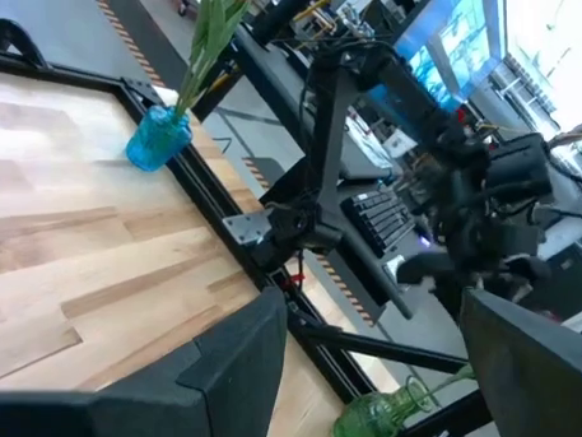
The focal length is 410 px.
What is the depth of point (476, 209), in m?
0.476
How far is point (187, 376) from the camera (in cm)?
6.1
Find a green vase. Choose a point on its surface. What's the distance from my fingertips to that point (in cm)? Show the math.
Where the fingertips would meet: pixel (378, 305), depth ≈ 11.0 cm
Green vase: pixel (368, 424), depth ≈ 55.1 cm
Ahead = object depth − fingertip depth = 55.1 − 11.0 = 44.1 cm
Right of the fingertips ≈ 2.8 cm
Down from the fingertips ≈ 23.8 cm
Straight-line distance = √(ahead² + right² + down²) = √(44.1² + 2.8² + 23.8²) = 50.2 cm
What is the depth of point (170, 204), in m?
0.608
